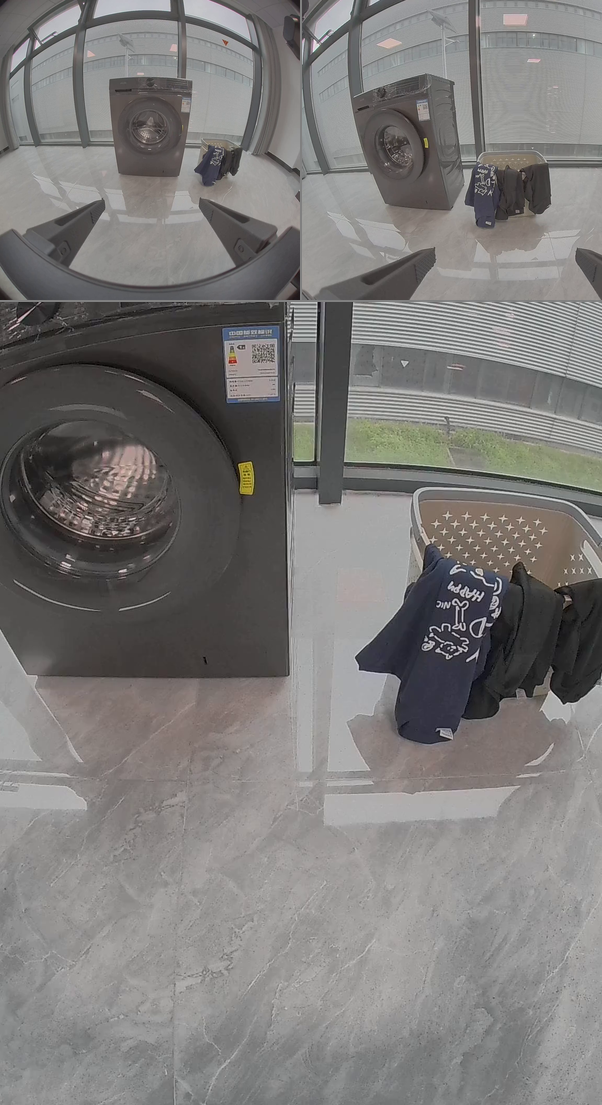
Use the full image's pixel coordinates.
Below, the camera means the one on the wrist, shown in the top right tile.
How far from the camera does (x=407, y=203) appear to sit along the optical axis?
1091 millimetres

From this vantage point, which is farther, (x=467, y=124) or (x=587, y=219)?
(x=467, y=124)

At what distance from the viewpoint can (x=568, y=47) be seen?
1.014m

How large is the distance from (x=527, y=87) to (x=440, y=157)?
1.072 meters

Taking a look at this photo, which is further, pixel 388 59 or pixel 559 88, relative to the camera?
pixel 388 59

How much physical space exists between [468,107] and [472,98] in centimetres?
17.7

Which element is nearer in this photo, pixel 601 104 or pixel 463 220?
pixel 463 220

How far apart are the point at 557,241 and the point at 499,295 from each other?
1.316ft

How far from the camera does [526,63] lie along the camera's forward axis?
3.983ft

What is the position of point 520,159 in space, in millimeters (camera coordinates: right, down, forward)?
(439, 56, 900)

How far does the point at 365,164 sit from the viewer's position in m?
2.225

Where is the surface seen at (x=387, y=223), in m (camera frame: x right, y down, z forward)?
(-0.480, 0.485, 0.983)

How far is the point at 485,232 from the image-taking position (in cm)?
73.2

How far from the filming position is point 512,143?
1.471m

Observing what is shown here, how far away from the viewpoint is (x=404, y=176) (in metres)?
0.997

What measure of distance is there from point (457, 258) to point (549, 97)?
1528 mm

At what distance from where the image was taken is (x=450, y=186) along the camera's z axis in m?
0.994

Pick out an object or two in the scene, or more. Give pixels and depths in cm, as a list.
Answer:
- machine (410, 142): 87.2 cm
